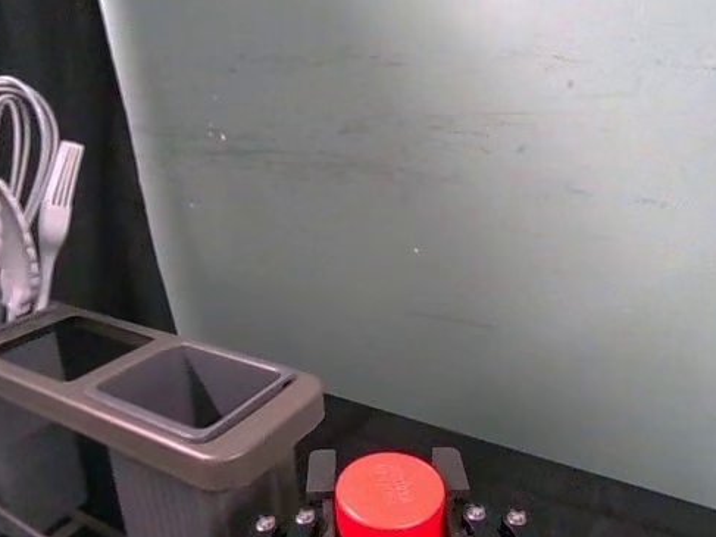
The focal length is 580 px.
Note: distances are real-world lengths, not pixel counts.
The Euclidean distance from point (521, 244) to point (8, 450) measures 0.59 metres.
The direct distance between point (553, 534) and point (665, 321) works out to 0.39 metres.
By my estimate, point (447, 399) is 0.85 metres from the camera.
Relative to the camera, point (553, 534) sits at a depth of 0.36 metres.
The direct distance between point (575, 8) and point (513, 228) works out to 0.25 metres.
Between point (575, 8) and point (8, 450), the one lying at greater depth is point (575, 8).
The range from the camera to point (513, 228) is 0.72 metres.
